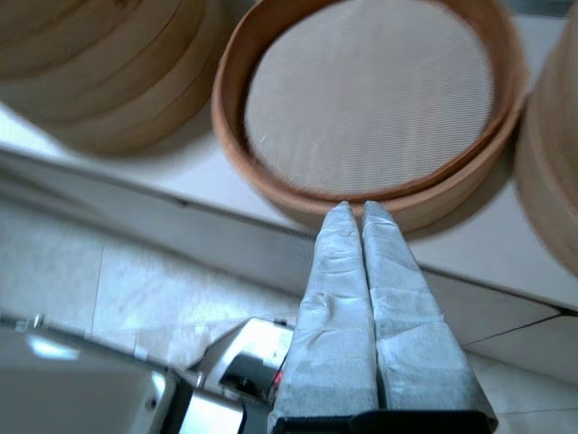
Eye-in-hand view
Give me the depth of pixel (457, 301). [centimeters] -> About 41.3 centimeters from the camera.
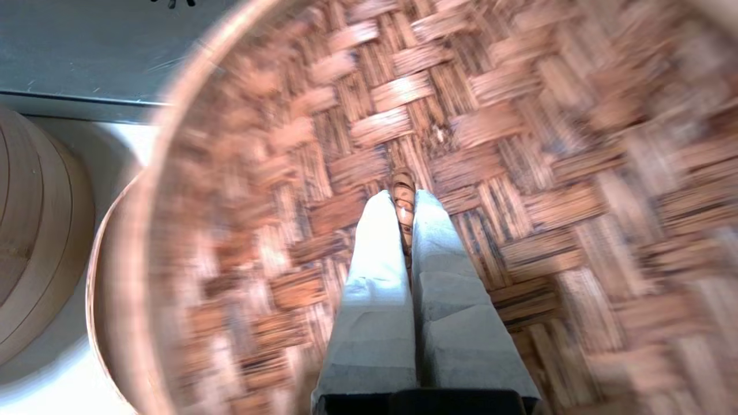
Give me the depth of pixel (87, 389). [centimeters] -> About 33.4 centimeters from the camera.
